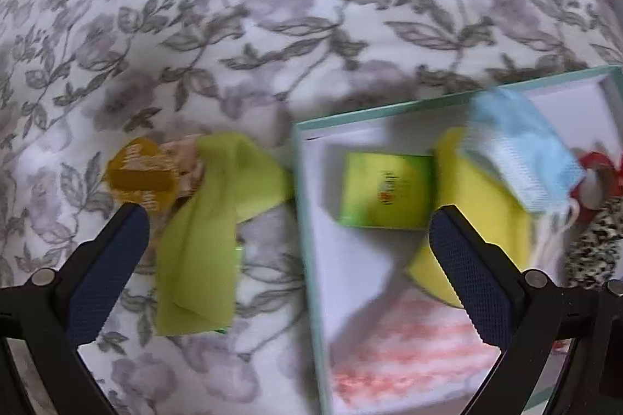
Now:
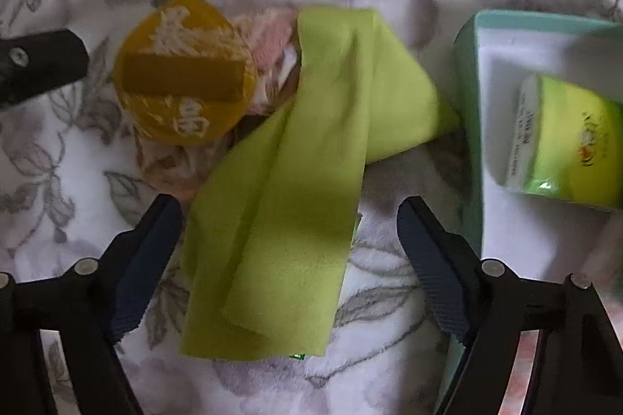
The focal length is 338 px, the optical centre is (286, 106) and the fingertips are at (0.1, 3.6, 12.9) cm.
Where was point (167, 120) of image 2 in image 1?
[137, 203]
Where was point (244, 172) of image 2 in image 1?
[178, 229]
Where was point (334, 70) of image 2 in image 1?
[218, 170]
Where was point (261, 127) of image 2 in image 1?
[187, 203]
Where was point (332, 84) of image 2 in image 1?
[216, 179]
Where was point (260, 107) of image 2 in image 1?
[186, 192]
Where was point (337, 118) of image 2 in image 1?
[219, 198]
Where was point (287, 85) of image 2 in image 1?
[199, 177]
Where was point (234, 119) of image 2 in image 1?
[172, 200]
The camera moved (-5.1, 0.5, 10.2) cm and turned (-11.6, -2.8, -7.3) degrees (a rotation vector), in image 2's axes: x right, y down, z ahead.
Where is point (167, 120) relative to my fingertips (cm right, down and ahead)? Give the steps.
Same point in image 1: (137, 203)
Lens distortion: too large to triangulate
Depth ~ 10.9 cm
Right of the camera ~ -4.0 cm
Down from the camera ~ 0.5 cm
From the fingertips = (right, down, depth) - fingertips = (-4.0, 0.5, 10.9) - (0.1, 3.6, 12.9) = (-4.1, -3.1, -2.0) cm
Between the fingers? no
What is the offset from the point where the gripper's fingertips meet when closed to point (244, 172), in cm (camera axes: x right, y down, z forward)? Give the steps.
Same point in image 1: (178, 229)
Lens distortion: too large to triangulate
Depth ~ 11.3 cm
Right of the camera = (x - centre x) * depth / focal length = (244 - 286) * 11.3 / 338 = -1.4 cm
Down from the camera = (y - centre y) * depth / focal length = (172 - 106) * 11.3 / 338 = 2.2 cm
From the fingertips = (right, down, depth) - fingertips = (-1.4, 2.2, 11.3) - (0.1, 3.6, 12.9) = (-1.5, -1.4, -1.6) cm
Between the fingers? maybe
